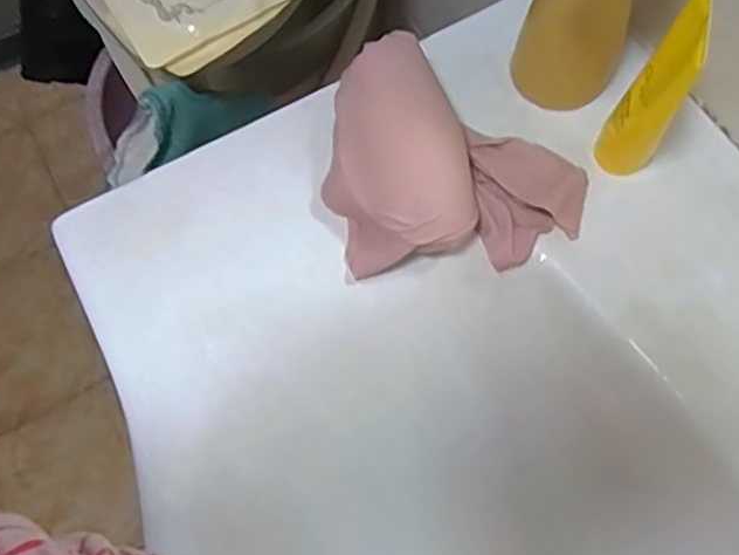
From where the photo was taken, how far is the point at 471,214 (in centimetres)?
47.6

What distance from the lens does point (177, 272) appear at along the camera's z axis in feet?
1.59

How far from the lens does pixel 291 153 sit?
1.740 feet

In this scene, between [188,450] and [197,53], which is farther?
[197,53]

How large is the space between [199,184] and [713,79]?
1.216 feet

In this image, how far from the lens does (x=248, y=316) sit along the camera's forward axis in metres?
0.48

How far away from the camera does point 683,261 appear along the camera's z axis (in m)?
0.48

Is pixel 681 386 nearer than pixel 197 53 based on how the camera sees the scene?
Yes

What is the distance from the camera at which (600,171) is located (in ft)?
1.67

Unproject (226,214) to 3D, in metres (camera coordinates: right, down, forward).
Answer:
(-0.102, -0.045, 0.507)

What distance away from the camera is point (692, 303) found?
47.0cm

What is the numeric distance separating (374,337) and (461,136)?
15.0 cm

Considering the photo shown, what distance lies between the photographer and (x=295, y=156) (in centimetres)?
52.9

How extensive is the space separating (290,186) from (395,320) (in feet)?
0.41

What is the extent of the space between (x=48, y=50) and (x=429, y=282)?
83.5 cm

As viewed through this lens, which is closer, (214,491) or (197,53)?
(214,491)

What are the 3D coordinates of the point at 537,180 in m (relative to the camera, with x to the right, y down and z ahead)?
(0.115, -0.066, 0.489)

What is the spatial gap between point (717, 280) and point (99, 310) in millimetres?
406

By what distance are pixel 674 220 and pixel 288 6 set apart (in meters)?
0.32

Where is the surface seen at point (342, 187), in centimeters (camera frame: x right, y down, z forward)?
(-1.8, -5.9, 47.1)

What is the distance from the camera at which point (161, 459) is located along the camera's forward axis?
0.46m
